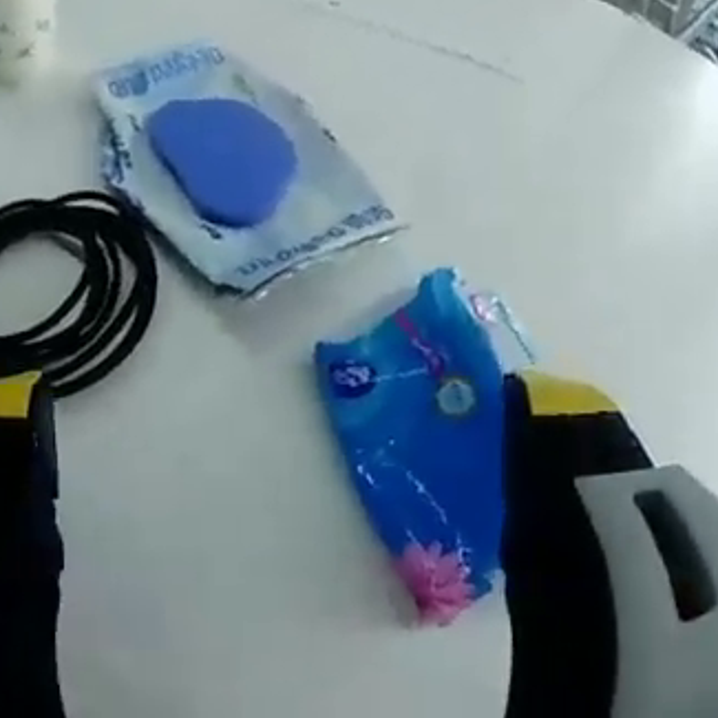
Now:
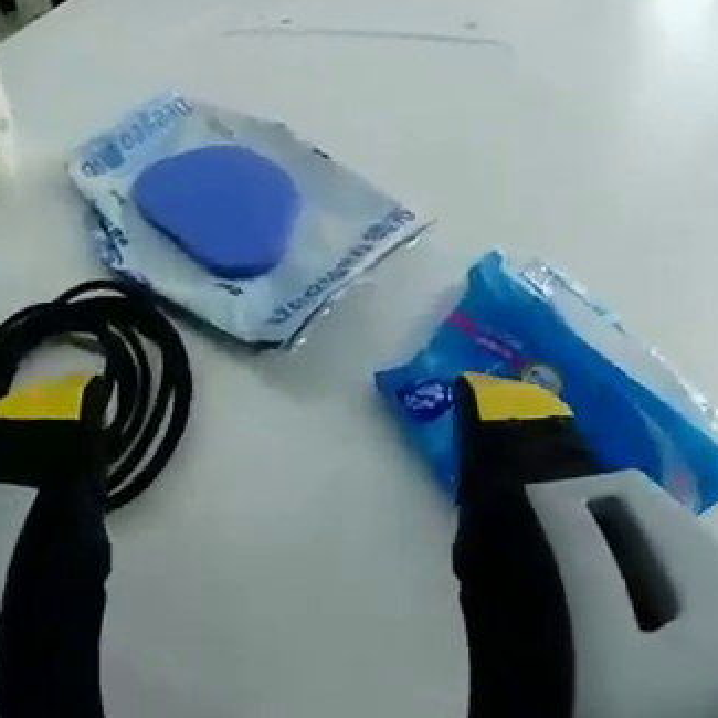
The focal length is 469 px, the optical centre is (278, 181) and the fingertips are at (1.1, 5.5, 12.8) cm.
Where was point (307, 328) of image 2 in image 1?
[268, 285]
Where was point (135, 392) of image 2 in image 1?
[103, 299]
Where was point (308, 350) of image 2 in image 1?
[264, 305]
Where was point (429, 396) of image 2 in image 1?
[356, 376]
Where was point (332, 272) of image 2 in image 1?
[305, 244]
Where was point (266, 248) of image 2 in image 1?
[254, 206]
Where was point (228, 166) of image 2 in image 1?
[241, 123]
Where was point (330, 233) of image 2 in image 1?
[314, 209]
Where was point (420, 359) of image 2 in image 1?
[359, 342]
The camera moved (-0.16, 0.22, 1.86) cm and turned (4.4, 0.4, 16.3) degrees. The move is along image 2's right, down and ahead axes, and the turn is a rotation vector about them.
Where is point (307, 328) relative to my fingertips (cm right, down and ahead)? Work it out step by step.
In image 1: (268, 285)
Lens distortion: small
With the camera's turn undone = (268, 285) rotated by (-4.4, -0.4, -16.3) degrees = (300, 322)
Shift in x = 300 - 307 = -7 px, too small to triangulate
Depth ≈ 16.6 cm
Right of the camera ≈ 1.0 cm
Down from the camera ≈ 5.4 cm
Offset = (right, down, depth) - fingertips = (1.0, 5.4, 16.6) - (1.1, 5.5, 12.8) = (-0.1, -0.1, 3.8) cm
If I closed now, would that point be between the fingertips? no
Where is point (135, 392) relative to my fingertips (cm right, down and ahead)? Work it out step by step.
In image 1: (103, 299)
Lens distortion: too large to triangulate
Depth ≈ 16.9 cm
Right of the camera ≈ -5.8 cm
Down from the camera ≈ 8.5 cm
Offset = (right, down, depth) - fingertips = (-5.8, 8.5, 16.9) - (1.1, 5.5, 12.8) = (-6.9, 3.0, 4.1) cm
If I closed now, would that point be between the fingertips? no
